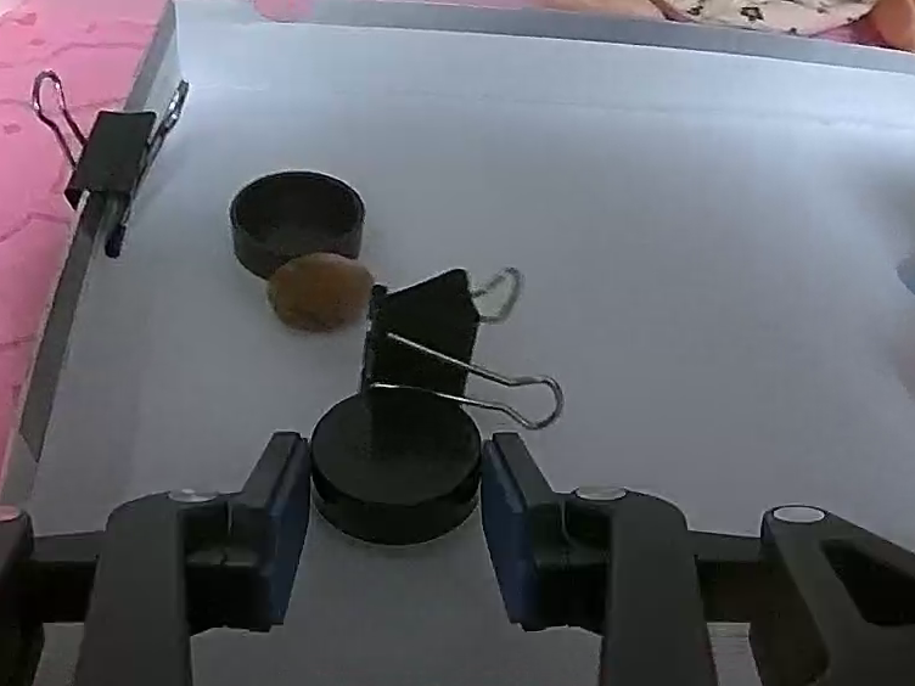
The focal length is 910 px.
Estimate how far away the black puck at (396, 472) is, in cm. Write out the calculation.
Actual size ≈ 3.0 cm
Edge pixels: (396, 391), (396, 545)
Size in pixels = 545 − 391 = 154 px
Depth = focal length × actual size / size in pixels = 910 × 3.0 / 154 = 17.7 cm
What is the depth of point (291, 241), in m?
0.226
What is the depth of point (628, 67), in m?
0.295
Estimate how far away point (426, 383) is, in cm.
17.7
